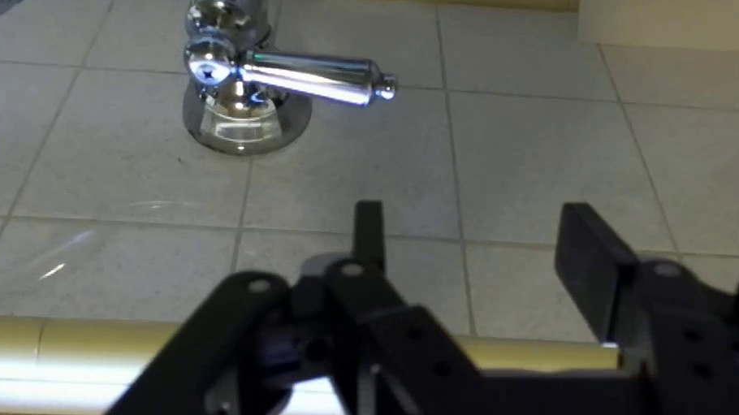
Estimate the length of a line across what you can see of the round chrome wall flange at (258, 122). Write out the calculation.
Physical span ~ 6.7 cm
Edge pixels: (182, 104), (301, 133)
Apparent span = sqrt((301 - 182)**2 + (133 - 104)**2) = 122 px
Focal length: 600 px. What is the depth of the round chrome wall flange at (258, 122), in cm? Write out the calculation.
Distance = focal length * physical span / apparent span = 600 * 6.7 / 122 = 33.0 cm
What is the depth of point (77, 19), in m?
0.383
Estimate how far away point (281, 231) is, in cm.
29.2
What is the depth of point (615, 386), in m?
0.093
